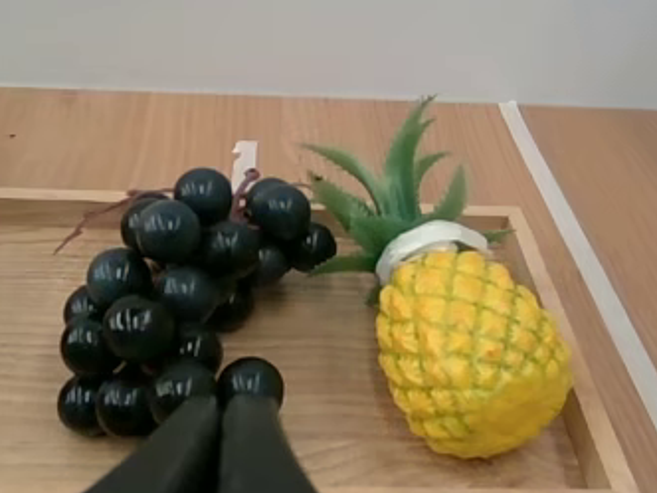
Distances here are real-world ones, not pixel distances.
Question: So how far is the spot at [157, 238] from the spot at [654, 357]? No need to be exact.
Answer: 21 cm.

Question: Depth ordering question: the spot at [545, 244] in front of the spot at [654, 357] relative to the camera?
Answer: No.

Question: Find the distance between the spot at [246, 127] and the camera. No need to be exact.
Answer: 45 cm.

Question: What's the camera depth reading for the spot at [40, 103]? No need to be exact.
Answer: 45 cm.

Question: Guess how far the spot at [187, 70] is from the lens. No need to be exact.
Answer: 47 cm.

